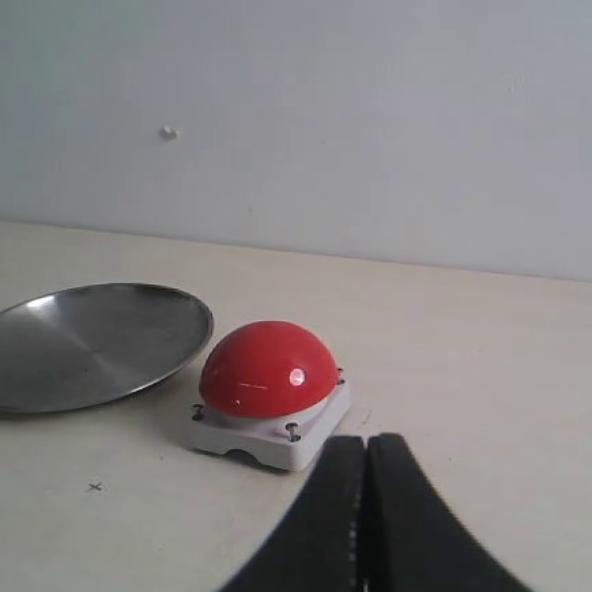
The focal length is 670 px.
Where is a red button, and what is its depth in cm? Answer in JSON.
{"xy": [271, 368], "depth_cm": 40.9}
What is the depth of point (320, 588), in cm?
7.1
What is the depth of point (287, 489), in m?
0.405
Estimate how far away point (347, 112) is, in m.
0.661
